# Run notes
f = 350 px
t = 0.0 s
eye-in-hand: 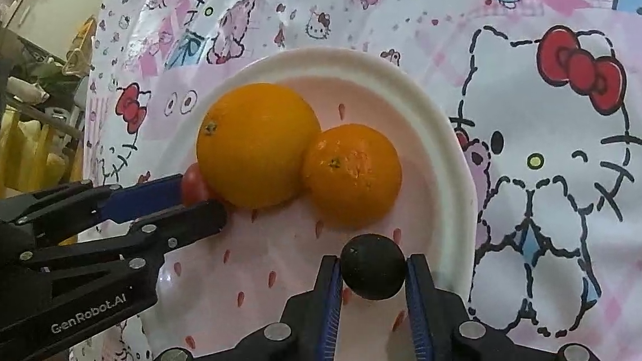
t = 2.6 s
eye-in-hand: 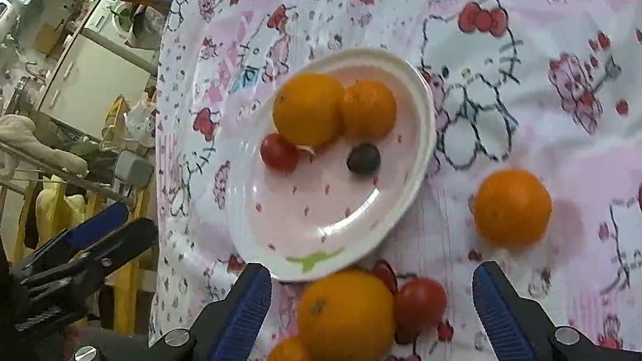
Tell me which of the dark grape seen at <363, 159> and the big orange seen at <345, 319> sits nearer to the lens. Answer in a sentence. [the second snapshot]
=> Looking at the dark grape seen at <363, 159> and the big orange seen at <345, 319>, what sits nearer the lens is the big orange.
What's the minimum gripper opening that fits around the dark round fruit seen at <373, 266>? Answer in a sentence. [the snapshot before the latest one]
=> A grasp on the dark round fruit seen at <373, 266> requires a jaw opening of about 0.022 meters.
